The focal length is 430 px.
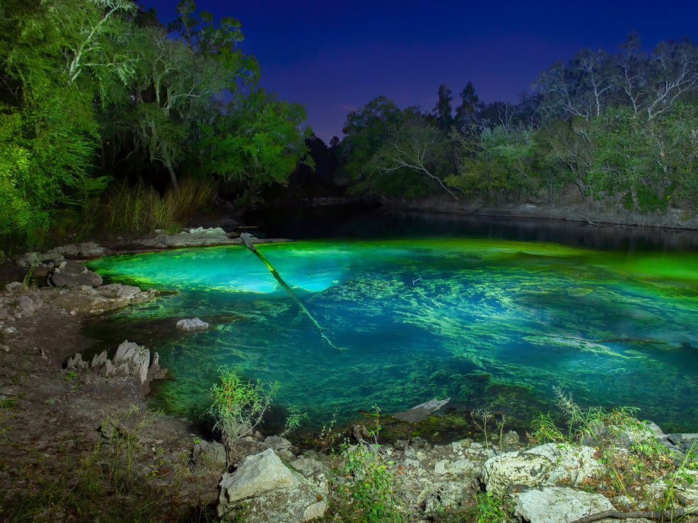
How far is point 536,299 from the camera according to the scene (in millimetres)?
9796

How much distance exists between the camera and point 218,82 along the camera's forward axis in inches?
900

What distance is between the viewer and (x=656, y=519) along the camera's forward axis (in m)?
2.65

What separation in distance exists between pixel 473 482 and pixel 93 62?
54.5ft

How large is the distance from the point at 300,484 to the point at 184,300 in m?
7.33

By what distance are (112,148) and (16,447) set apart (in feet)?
75.6

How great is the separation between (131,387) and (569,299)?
29.3 ft

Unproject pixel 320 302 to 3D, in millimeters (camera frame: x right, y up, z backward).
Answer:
(-653, -919, -9755)

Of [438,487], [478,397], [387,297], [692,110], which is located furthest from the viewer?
[692,110]

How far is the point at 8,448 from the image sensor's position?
3.48m

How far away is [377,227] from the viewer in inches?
1128

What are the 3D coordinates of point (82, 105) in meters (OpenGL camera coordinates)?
(-7.66, 4.48, -12.47)

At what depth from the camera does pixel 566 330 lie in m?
7.79

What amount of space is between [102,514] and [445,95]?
200ft

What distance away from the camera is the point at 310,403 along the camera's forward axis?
210 inches

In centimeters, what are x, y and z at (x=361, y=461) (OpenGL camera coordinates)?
(10, -155, -333)

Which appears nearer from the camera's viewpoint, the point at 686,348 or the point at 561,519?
the point at 561,519

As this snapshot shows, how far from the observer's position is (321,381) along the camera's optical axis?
5.94m

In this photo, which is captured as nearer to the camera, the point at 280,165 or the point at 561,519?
the point at 561,519

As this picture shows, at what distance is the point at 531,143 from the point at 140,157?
26023 mm

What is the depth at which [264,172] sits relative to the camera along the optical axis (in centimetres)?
2950

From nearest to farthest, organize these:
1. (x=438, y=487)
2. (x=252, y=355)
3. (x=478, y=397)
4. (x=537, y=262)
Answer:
(x=438, y=487) < (x=478, y=397) < (x=252, y=355) < (x=537, y=262)

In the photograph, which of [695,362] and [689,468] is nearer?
[689,468]
